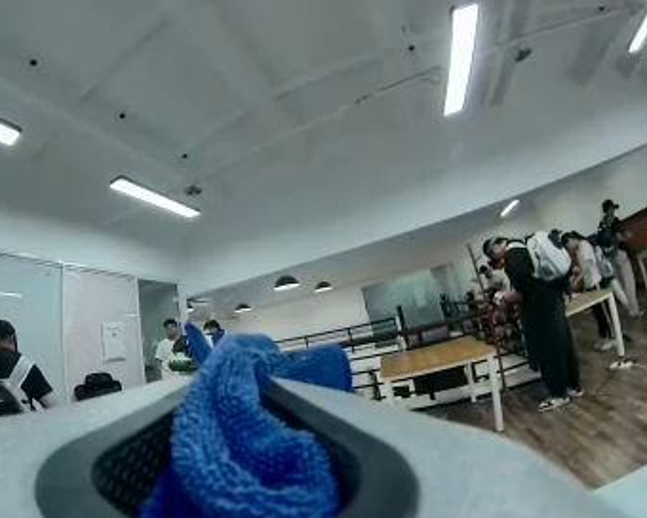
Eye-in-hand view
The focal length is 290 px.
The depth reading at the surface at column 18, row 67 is 122 cm.
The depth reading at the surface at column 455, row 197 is 368 cm.
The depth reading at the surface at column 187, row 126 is 280 cm.
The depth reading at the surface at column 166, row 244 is 403 cm.
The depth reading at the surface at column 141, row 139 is 266 cm.
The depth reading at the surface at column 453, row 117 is 377 cm.
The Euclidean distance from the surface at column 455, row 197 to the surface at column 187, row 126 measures 341 cm.
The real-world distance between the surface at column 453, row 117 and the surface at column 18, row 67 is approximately 506 cm.
